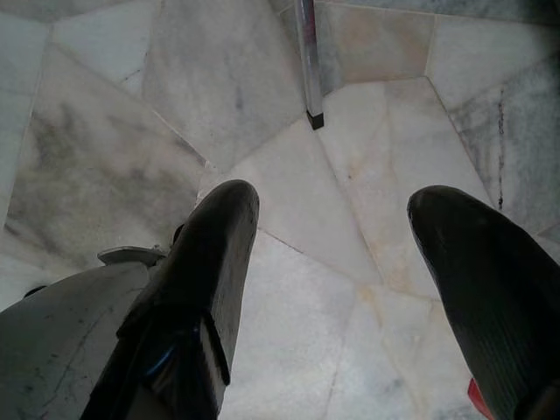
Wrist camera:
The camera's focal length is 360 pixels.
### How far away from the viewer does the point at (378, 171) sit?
65.3 centimeters

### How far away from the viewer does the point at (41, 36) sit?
58.2 centimeters

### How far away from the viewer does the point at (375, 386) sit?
68.4 centimeters

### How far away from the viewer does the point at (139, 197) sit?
61.3 centimeters

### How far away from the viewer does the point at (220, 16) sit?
60.3 centimeters

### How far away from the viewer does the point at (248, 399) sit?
66.1 centimeters

